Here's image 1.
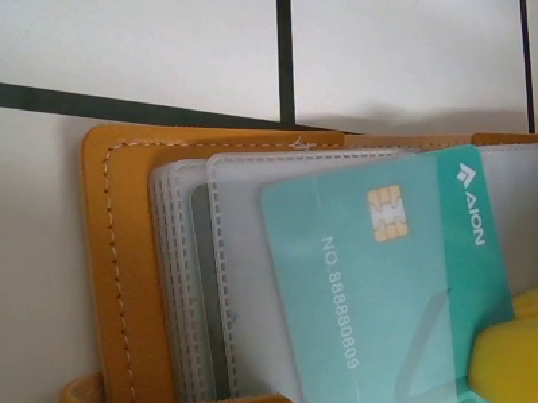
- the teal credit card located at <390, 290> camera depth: 4.3 in.
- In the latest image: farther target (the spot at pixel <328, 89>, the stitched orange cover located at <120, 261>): The spot at pixel <328, 89>.
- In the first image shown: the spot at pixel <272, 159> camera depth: 4.0 in.
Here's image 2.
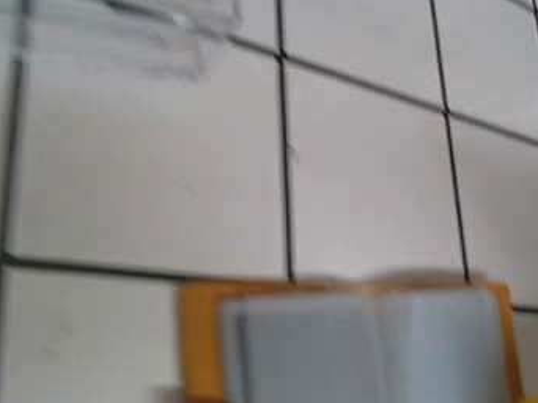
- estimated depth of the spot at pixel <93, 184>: 8.1 in.
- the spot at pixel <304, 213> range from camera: 9.7 in.
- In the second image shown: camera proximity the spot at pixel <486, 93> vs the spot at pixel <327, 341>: The spot at pixel <327, 341>.
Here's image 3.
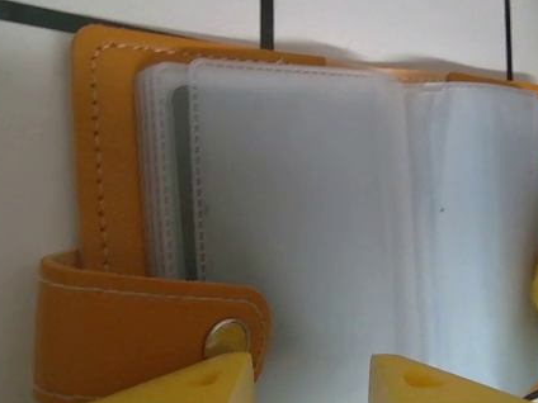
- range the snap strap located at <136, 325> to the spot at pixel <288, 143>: 1.9 in.
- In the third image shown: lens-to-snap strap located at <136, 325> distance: 3.3 in.
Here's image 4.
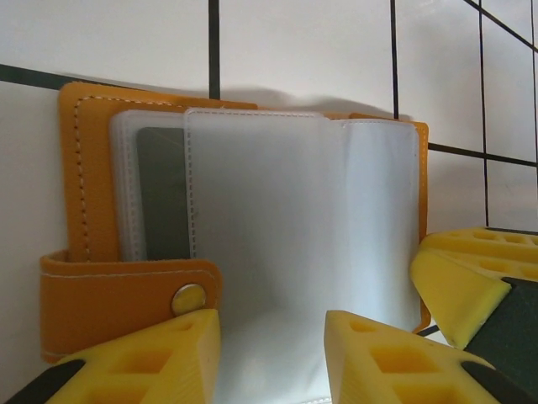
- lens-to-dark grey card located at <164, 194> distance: 3.5 in.
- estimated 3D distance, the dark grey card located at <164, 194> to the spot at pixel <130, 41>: 1.8 in.
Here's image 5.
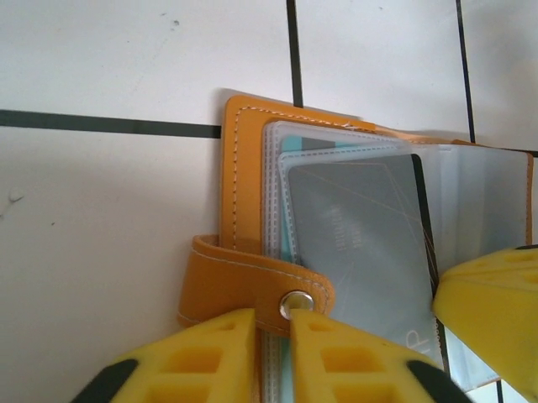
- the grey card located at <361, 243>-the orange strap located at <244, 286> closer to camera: The orange strap.
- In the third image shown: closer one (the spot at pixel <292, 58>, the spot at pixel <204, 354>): The spot at pixel <204, 354>.
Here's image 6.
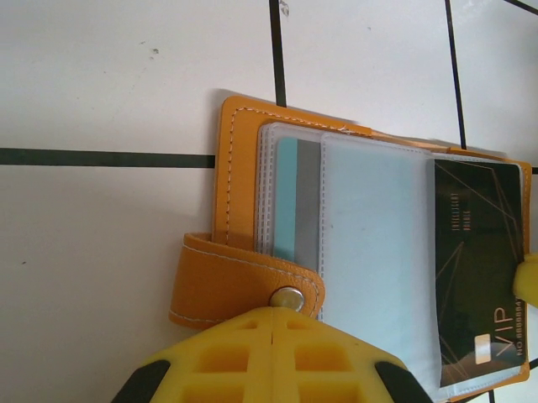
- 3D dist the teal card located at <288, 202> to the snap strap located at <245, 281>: 1.1 in.
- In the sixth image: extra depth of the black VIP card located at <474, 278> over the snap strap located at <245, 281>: 1.7 in.
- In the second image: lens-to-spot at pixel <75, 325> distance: 7.4 in.
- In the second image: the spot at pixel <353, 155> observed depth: 10.7 in.
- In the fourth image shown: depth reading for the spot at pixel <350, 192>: 5.0 in.
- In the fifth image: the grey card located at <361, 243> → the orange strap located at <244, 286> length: 1.7 in.
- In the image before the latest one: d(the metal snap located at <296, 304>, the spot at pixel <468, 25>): 6.6 in.
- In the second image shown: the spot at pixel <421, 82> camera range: 12.3 in.
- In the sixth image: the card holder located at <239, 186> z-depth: 3.8 in.
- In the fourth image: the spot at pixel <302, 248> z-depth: 4.4 in.
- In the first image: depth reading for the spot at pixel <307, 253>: 4.0 in.
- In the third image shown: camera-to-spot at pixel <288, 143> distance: 4.2 in.
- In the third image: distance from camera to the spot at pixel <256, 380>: 4.0 in.
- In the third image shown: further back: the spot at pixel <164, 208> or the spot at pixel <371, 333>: The spot at pixel <371, 333>.
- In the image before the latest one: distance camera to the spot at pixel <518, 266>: 4.3 in.
